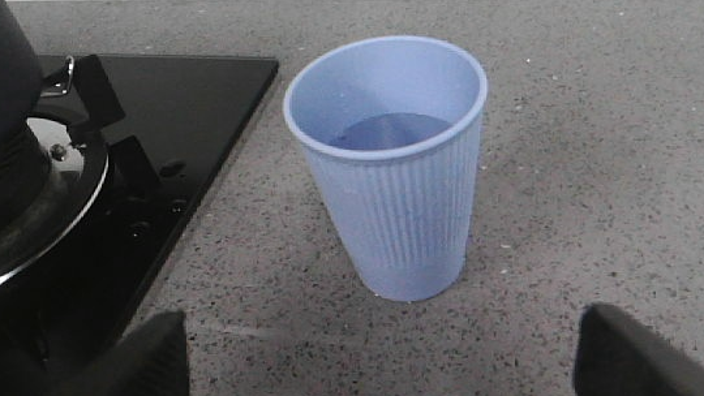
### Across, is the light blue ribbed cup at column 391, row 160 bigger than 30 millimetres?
yes

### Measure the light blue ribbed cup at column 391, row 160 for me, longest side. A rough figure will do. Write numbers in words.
one hundred sixteen millimetres

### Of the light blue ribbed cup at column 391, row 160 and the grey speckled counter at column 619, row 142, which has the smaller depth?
the light blue ribbed cup

